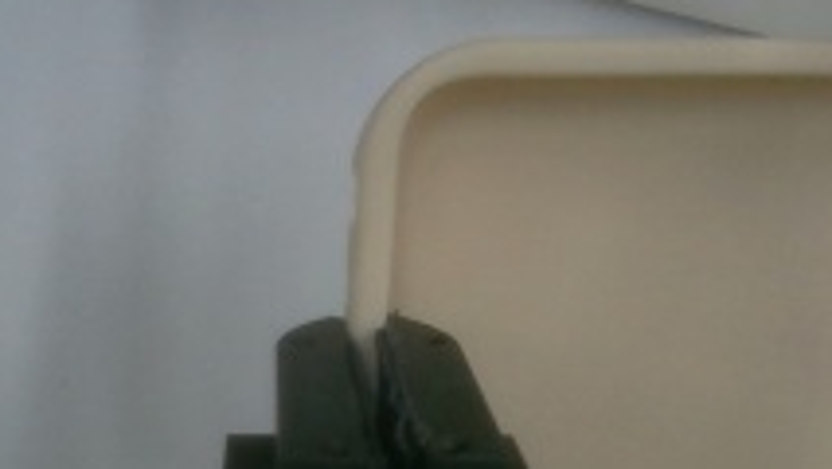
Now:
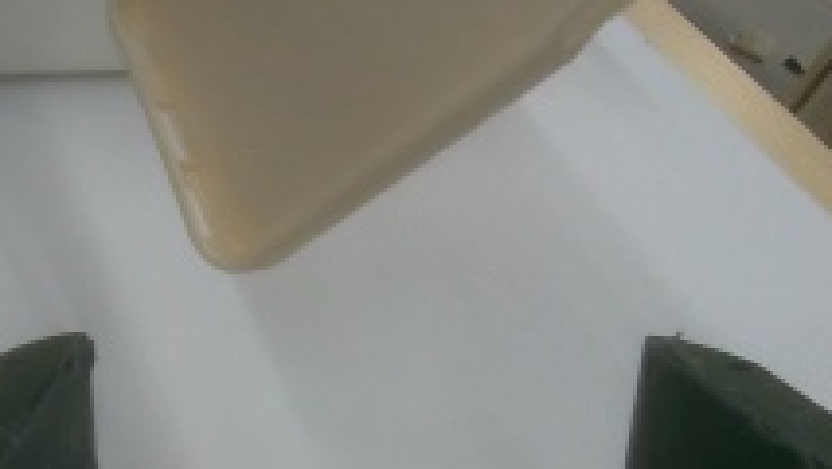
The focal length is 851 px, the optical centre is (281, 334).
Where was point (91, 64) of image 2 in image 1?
out of view
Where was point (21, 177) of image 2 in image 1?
[352, 59]
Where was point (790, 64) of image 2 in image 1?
out of view
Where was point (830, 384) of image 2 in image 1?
out of view
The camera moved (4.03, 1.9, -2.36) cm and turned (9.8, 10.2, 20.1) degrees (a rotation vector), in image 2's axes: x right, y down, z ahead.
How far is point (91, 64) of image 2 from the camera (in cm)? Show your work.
Same point in image 1: out of view, so can't triangulate
Estimated depth ≈ 30.7 cm
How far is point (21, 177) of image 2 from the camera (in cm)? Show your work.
Same point in image 1: (352, 59)
Lens distortion: small
Without the rotation = (352, 59) rotated by (-9.8, -10.2, -20.1) degrees = (132, 227)
Disparity in x = 132 - 21 = 111 px
Pixels from centre = 132 - 281 = -149 px
Depth = (focal length * move right - pixels from centre * move ahead) / disparity = (851 * 4.03 - (-149) * (-2.36)) / 111 = (3429.53 - 351.64) / 111 = 3077.89 / 111 = 27.7 cm
